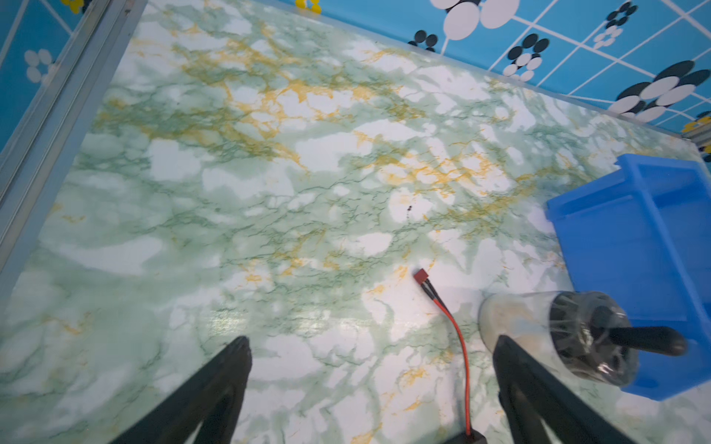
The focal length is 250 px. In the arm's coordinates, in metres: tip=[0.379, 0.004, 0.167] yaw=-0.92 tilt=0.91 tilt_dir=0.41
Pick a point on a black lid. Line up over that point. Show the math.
Black lid: at (557, 330)
Where the gripper would land: (315, 333)
Gap right in the image: about 0.182 m
Gap up in the image: about 0.002 m
Image right, in the arm's axes = (cos(yaw), sin(yaw)) = (cos(-0.92), sin(-0.92)) = (0.606, -0.796)
Image up, in the arm's axes = (-sin(yaw), cos(yaw)) = (0.796, 0.606)
Move = gap right * image right + gap up * image up = 0.182 * (0.606, -0.796) + 0.002 * (0.796, 0.606) = (0.112, -0.144) m
New position = tip + move = (0.379, 0.004) + (0.112, -0.144) = (0.491, -0.140) m
Length of the move = sqrt(0.112^2 + (-0.144)^2) = 0.182 m
Lined up before moving (within 0.02 m)? 0.182 >= 0.02, so no
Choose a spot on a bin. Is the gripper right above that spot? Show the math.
Bin: at (634, 238)
Where the gripper would land: (315, 333)
Gap right in the image: about 0.347 m
Gap up in the image: about 0.090 m
Image right, in the arm's axes = (cos(yaw), sin(yaw)) = (cos(-0.92), sin(-0.92)) = (0.606, -0.796)
Image up, in the arm's axes = (-sin(yaw), cos(yaw)) = (0.796, 0.606)
Move = gap right * image right + gap up * image up = 0.347 * (0.606, -0.796) + 0.090 * (0.796, 0.606) = (0.282, -0.222) m
New position = tip + move = (0.379, 0.004) + (0.282, -0.222) = (0.661, -0.218) m
Length of the move = sqrt(0.282^2 + (-0.222)^2) = 0.359 m
Lined up (within 0.02 m)? 0.359 >= 0.02, so no
